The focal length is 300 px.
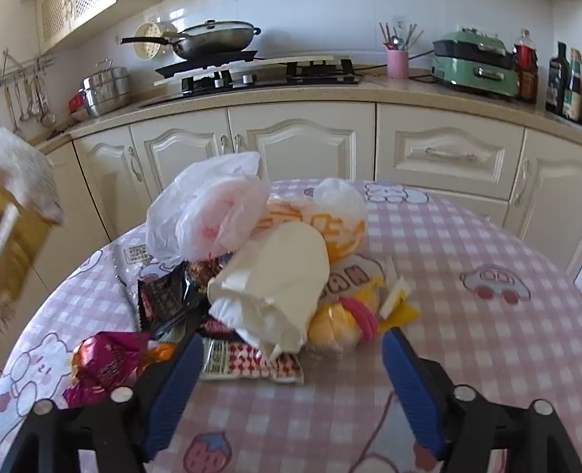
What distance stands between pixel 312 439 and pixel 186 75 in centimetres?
111.5

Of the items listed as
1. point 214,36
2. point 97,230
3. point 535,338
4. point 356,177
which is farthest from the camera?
point 97,230

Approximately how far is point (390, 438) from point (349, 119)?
72.0cm

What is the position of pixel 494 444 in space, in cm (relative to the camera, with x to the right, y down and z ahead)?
(5.5, 5.4, 5.1)

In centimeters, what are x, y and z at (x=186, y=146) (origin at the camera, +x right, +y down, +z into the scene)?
(-33.7, -29.4, 89.6)

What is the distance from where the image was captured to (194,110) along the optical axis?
2.665 ft

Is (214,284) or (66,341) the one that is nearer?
(214,284)

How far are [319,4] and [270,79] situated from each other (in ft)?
1.522

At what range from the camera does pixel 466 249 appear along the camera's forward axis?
0.254 meters

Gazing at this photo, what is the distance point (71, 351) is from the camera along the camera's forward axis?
19.0cm

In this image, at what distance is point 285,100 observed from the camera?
728 mm

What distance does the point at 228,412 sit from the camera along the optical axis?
0.153 metres

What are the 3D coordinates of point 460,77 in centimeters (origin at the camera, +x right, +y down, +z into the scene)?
(48.2, -46.6, 66.7)

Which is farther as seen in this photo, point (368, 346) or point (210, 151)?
point (210, 151)

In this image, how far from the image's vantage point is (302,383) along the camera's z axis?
0.167m

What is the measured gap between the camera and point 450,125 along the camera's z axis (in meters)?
0.635

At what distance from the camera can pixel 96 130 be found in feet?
3.117

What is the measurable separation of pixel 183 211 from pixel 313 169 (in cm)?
68.8

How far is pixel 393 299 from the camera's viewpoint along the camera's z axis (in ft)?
0.643

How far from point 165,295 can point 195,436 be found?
11.0cm

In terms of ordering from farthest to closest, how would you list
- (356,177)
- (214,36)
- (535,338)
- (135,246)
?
(214,36) → (356,177) → (135,246) → (535,338)

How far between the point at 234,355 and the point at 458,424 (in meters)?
0.152

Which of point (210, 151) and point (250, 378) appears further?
point (210, 151)
